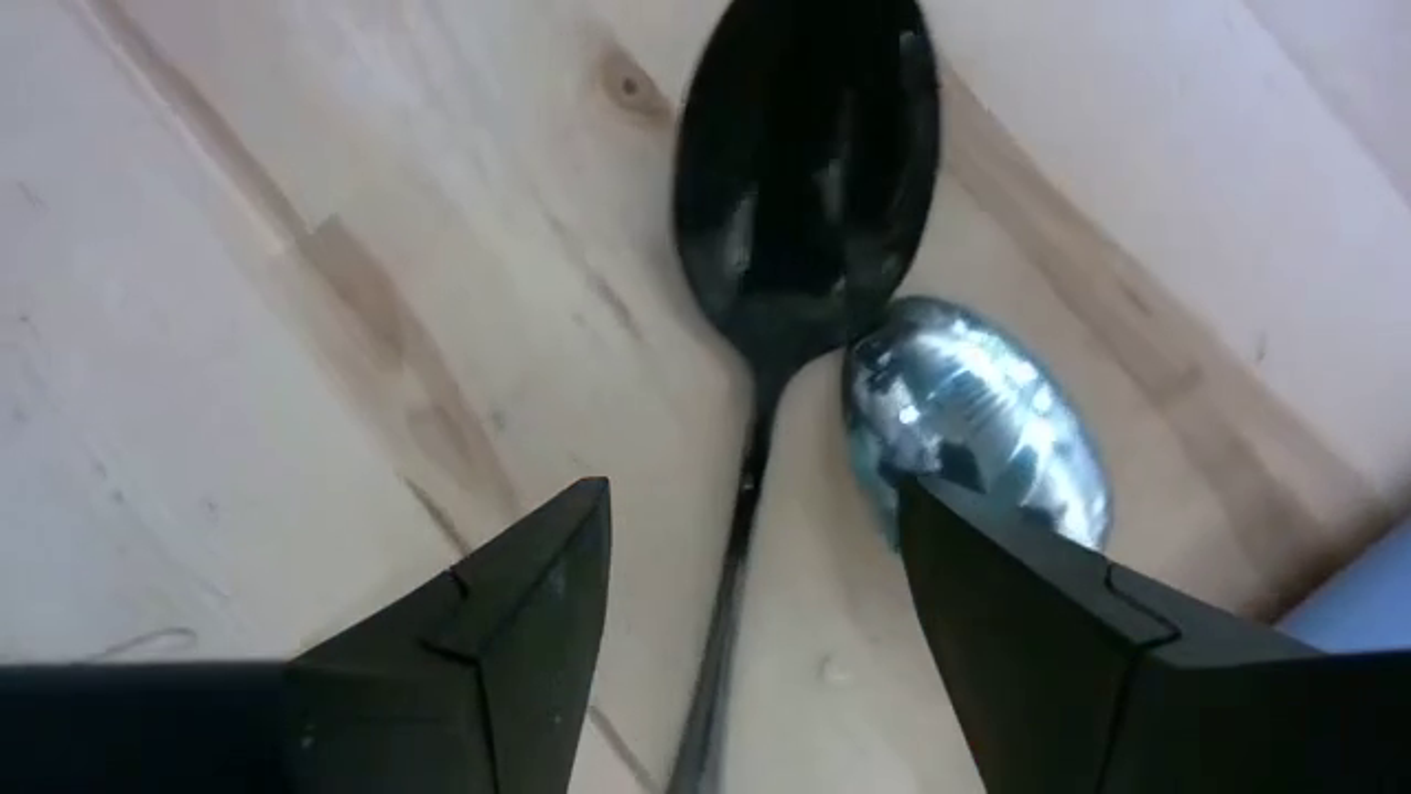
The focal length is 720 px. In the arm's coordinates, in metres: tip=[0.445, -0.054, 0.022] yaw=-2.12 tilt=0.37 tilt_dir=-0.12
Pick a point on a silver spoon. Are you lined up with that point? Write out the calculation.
Silver spoon: at (971, 431)
Spot straight below the gripper: (782, 483)
Offset right in the image ≈ 0.034 m
Offset up in the image ≈ 0.012 m
Image right, in the arm's axes = (cos(yaw), sin(yaw)) = (cos(-2.12), sin(-2.12)) = (-0.522, -0.853)
Image up, in the arm's axes = (-sin(yaw), cos(yaw)) = (0.853, -0.522)
Move = offset right × image right + offset up × image up = 0.034 × (-0.522, -0.853) + 0.012 × (0.853, -0.522) = (-0.008, -0.035) m
Goal = tip + move = (0.445, -0.054) + (-0.008, -0.035) = (0.437, -0.089) m
Distance to move = √((-0.008)² + (-0.035)²) = 0.036 m
Lined up (within 0.02 m)? 0.036 ≥ 0.02, so no
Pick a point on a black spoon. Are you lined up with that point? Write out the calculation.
Black spoon: at (799, 155)
Spot straight below the gripper: (782, 483)
Offset right in the image ≈ 0.003 m
Offset up in the image ≈ 0.060 m
Image right, in the arm's axes = (cos(yaw), sin(yaw)) = (cos(-2.12), sin(-2.12)) = (-0.522, -0.853)
Image up, in the arm's axes = (-sin(yaw), cos(yaw)) = (0.853, -0.522)
Move = offset right × image right + offset up × image up = 0.003 × (-0.522, -0.853) + 0.060 × (0.853, -0.522) = (0.050, -0.034) m
Goal = tip + move = (0.445, -0.054) + (0.050, -0.034) = (0.495, -0.088) m
Distance to move = √(0.050² + (-0.034)²) = 0.060 m
Lined up (within 0.02 m)? 0.060 ≥ 0.02, so no
